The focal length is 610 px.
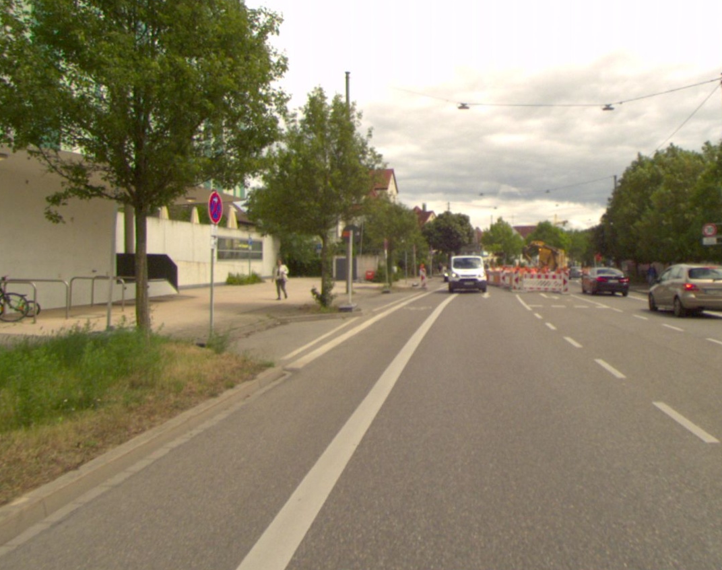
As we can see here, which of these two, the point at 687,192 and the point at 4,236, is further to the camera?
the point at 687,192

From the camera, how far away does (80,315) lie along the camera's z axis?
17793 millimetres

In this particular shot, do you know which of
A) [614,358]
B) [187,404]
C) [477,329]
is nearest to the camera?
[187,404]

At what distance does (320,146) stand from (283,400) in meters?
10.9

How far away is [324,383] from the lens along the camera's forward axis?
29.5 ft

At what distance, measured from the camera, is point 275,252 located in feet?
158

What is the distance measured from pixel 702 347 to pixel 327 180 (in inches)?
487

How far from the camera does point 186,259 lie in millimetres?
33895

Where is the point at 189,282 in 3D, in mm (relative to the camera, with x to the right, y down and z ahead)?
(-7606, -160, 30659)

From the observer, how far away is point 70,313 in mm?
18149

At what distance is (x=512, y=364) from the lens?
377 inches

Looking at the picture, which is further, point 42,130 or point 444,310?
point 444,310

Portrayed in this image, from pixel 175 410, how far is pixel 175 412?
0.02 meters

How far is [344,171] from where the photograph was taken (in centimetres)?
1877

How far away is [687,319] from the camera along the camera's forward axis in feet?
52.9

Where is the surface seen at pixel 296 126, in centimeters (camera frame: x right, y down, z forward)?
(-174, -487, 1931)

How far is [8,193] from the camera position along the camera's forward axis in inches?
662

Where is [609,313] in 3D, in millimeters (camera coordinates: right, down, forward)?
(7829, 900, 17971)

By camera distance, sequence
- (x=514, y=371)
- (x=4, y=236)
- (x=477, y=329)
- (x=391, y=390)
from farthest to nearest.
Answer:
(x=4, y=236)
(x=477, y=329)
(x=514, y=371)
(x=391, y=390)

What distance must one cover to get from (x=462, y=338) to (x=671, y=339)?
441 centimetres

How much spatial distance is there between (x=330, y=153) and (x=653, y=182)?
31.7 metres

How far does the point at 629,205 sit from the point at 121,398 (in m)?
40.9

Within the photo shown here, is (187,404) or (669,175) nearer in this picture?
(187,404)
